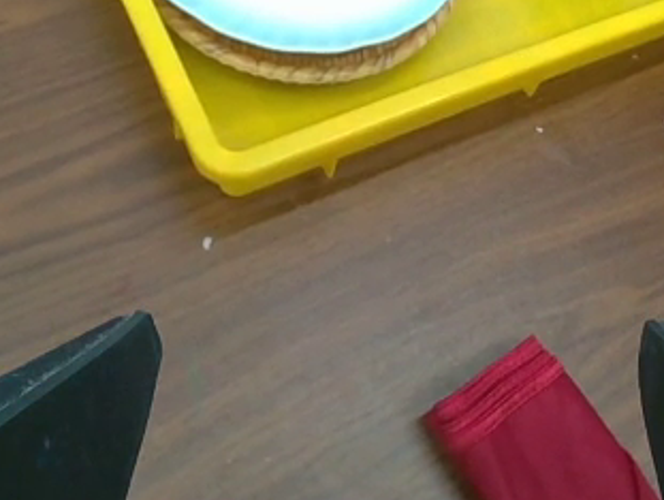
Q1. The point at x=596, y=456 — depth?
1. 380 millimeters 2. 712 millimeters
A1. 1

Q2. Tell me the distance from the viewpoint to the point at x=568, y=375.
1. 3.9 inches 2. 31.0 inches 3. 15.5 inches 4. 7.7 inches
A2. 3

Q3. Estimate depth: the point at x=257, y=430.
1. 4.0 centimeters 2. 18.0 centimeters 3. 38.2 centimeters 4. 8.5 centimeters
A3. 3

